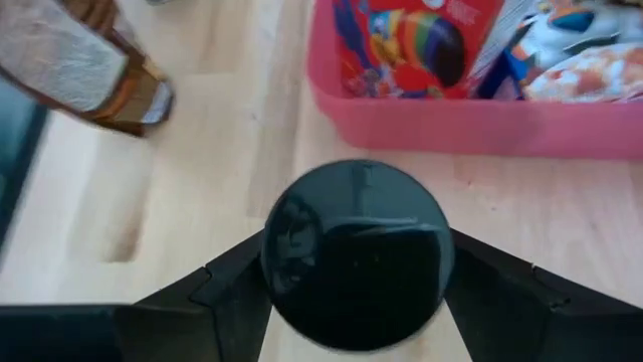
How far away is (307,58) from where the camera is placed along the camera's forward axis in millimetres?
139

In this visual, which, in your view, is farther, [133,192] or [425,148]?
[133,192]

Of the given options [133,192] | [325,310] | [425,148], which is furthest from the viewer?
[133,192]

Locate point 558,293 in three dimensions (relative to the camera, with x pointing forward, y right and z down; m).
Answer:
(0.062, 0.045, 0.021)

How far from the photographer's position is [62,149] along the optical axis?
22.3cm

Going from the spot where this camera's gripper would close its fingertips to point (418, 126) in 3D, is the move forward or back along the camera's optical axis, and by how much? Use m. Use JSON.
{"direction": "forward", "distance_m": 0.043}

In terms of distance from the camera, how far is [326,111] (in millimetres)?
148

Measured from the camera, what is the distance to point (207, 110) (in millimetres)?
218

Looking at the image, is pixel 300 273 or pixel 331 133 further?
pixel 331 133

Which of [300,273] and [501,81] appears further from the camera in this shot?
[501,81]

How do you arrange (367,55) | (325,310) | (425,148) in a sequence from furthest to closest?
(425,148)
(367,55)
(325,310)

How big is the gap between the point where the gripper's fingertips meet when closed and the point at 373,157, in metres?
0.094

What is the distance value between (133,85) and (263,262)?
6.53 inches

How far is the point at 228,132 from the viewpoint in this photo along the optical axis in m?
0.211

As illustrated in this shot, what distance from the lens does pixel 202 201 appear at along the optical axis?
19.9 cm

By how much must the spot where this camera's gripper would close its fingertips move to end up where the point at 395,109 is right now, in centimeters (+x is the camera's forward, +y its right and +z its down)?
(2.8, 2.0, -5.0)

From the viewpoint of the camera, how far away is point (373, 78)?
0.581ft

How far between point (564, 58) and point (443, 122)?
66mm

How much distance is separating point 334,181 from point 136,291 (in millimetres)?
169

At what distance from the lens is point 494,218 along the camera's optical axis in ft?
0.577

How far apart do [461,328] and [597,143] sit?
0.132m

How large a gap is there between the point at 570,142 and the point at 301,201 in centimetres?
15.2

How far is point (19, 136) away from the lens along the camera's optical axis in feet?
0.756

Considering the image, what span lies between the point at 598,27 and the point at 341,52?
0.403ft

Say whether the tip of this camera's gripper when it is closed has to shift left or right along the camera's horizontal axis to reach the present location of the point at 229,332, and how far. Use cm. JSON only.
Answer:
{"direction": "left", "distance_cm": 2.9}

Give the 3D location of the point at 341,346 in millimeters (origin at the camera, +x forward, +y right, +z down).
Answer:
(71, 4, 36)

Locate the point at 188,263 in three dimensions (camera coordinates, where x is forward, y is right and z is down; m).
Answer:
(0.189, -0.078, 0.047)
